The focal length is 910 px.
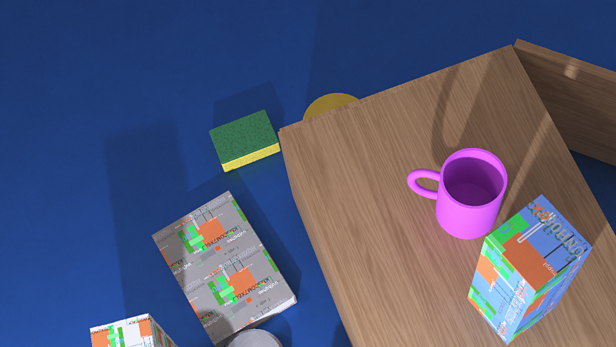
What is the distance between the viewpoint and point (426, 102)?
113.5 centimetres

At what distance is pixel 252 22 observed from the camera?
1456 millimetres

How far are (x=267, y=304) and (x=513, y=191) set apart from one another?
36.9cm

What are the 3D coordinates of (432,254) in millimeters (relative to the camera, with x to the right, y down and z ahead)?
(143, 93, 1056)

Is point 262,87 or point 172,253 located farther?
point 262,87

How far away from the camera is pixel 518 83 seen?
1137 millimetres

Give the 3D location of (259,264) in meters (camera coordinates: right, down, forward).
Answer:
(-0.067, 0.125, 1.257)

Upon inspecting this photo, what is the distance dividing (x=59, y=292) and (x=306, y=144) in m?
0.441

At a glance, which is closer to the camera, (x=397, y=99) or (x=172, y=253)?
(x=397, y=99)

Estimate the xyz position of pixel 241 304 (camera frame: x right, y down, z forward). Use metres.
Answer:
(-0.090, 0.177, 1.236)

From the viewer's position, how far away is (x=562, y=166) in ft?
3.567

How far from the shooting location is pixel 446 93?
113.8 centimetres

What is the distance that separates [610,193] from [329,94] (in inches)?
16.99

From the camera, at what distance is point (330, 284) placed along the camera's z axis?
1205mm

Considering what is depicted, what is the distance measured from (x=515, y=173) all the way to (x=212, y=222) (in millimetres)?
436

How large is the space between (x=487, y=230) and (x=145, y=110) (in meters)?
0.598

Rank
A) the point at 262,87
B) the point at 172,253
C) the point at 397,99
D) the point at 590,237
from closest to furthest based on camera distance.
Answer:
1. the point at 590,237
2. the point at 397,99
3. the point at 172,253
4. the point at 262,87

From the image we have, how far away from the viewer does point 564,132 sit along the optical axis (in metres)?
1.288

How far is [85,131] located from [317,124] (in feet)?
1.442

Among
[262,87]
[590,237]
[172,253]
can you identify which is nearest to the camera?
[590,237]

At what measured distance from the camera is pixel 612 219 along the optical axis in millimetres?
1278

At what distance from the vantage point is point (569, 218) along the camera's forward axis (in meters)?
1.061

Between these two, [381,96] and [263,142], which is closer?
[381,96]
